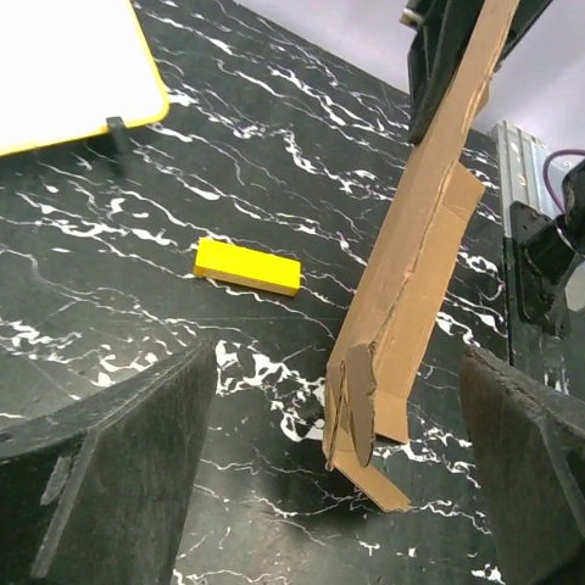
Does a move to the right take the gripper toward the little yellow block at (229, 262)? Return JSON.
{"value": false}

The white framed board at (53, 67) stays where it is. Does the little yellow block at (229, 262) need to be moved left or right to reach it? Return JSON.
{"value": "left"}

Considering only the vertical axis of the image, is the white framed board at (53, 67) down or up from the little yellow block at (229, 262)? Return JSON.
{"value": "up"}

